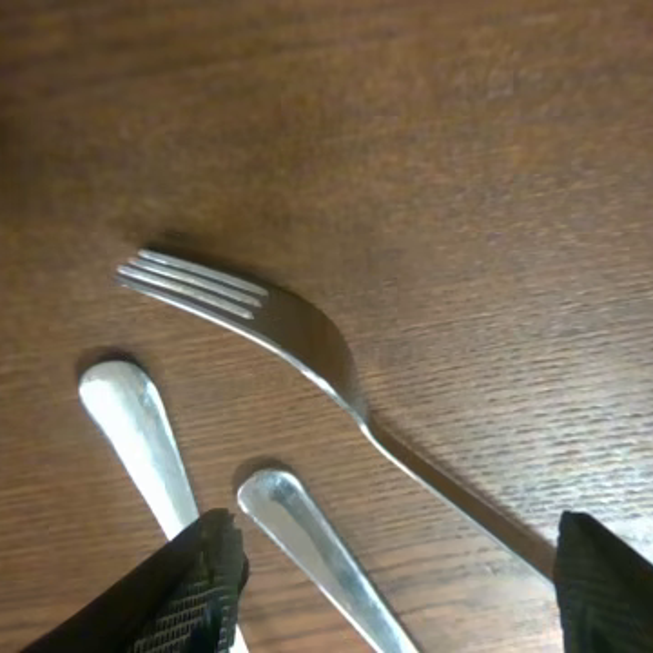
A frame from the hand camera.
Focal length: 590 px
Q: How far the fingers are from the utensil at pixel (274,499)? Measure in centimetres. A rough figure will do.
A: 9 cm
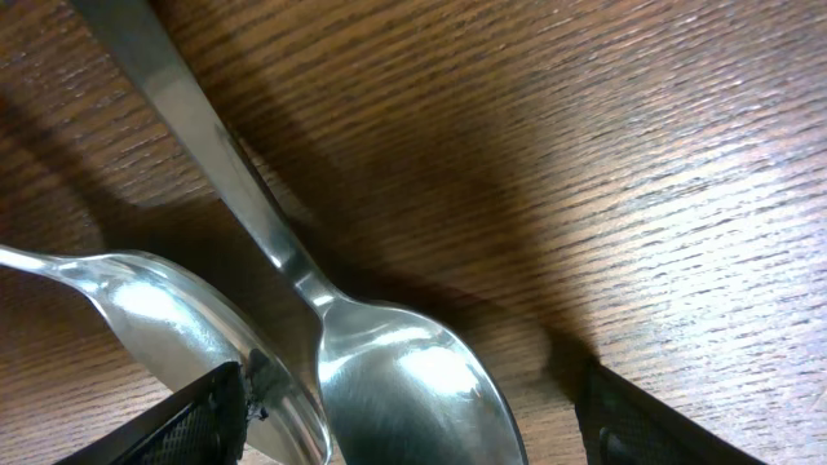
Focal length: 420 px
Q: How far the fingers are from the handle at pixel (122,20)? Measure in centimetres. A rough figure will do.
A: 9 cm
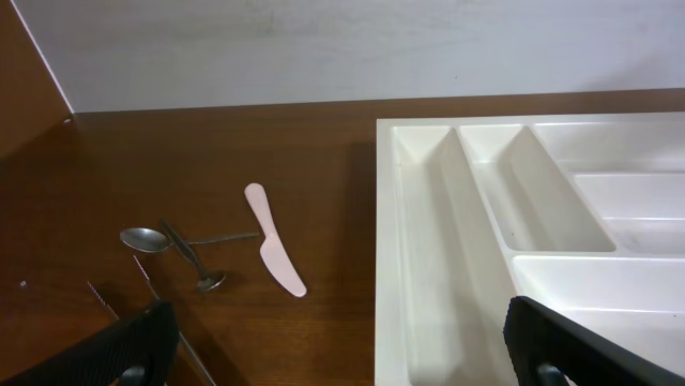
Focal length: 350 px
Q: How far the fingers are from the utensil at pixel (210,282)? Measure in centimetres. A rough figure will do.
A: 24 cm
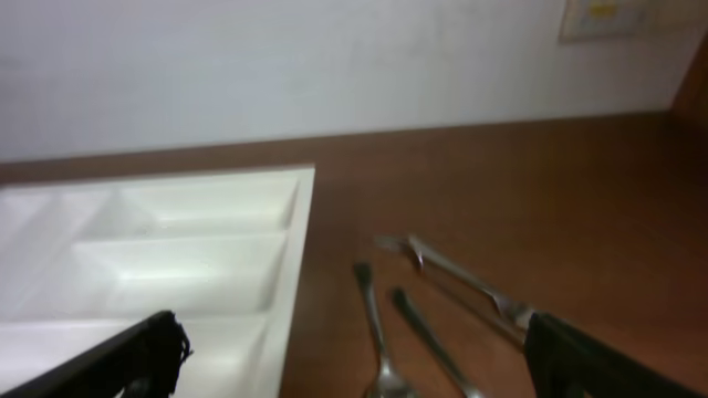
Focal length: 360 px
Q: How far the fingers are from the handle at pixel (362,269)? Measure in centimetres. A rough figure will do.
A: 29 cm
